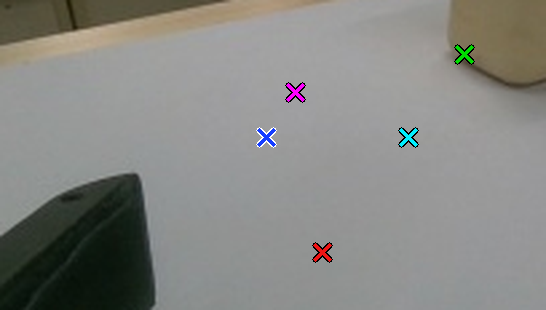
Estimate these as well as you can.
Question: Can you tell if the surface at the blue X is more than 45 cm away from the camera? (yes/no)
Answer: no

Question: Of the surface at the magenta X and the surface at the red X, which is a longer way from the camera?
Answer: the surface at the magenta X

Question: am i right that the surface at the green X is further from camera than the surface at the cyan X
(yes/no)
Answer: yes

